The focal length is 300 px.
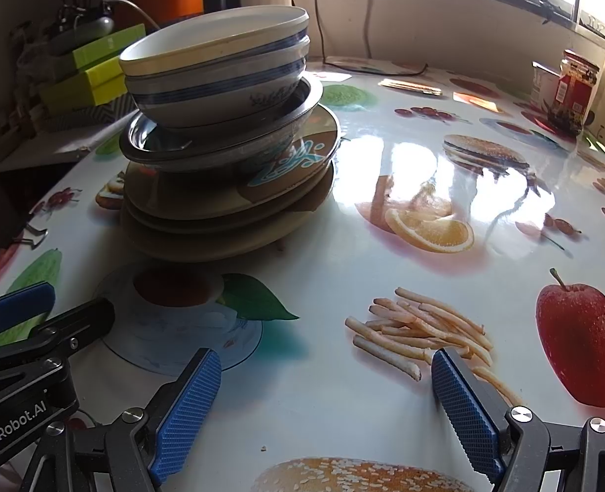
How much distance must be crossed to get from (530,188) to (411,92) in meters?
0.233

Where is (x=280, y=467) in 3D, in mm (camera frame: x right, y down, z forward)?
(-10, 78, 87)

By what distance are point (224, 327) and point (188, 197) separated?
0.074 meters

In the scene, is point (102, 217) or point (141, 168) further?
point (102, 217)

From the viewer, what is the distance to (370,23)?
0.523 metres

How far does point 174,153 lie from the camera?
13.1 centimetres

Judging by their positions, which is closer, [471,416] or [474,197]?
[471,416]

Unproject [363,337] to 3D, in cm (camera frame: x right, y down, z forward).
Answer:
(2.6, 3.9, 12.4)

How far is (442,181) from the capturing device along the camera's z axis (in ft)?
0.664

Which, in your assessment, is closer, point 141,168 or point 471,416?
point 471,416

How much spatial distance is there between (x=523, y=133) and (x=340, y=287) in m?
0.335

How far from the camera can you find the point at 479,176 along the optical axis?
0.687 ft

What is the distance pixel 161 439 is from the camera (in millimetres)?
61

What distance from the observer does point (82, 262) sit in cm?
17.1

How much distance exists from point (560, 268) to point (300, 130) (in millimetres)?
197

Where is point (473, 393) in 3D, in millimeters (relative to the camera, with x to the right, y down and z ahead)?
(52, 45, 74)

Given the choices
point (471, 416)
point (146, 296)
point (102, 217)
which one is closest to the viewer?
point (471, 416)

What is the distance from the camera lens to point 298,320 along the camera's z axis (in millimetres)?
132

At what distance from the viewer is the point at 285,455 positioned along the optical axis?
3.57 inches

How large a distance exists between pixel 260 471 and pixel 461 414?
73 mm

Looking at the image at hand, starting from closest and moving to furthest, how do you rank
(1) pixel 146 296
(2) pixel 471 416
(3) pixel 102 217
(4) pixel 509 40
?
(2) pixel 471 416, (1) pixel 146 296, (3) pixel 102 217, (4) pixel 509 40

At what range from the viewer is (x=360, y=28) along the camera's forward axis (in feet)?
1.768
